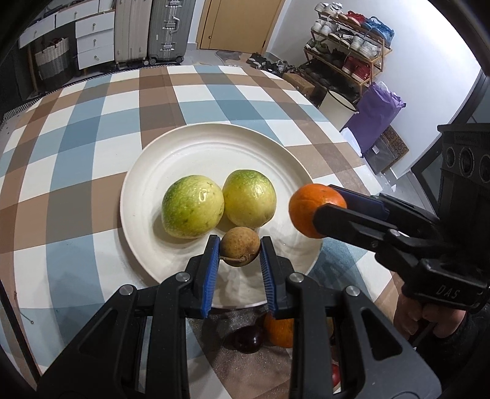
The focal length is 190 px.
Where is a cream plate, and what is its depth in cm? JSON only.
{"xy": [211, 150], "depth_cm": 21.4}
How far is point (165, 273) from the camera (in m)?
0.124
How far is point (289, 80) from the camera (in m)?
1.268
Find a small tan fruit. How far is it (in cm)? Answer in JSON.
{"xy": [240, 244], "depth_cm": 10.9}
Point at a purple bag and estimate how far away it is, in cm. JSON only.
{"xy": [378, 106], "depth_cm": 88.3}
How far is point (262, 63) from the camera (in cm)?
158.1
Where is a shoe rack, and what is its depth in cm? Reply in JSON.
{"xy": [376, 64], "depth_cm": 86.0}
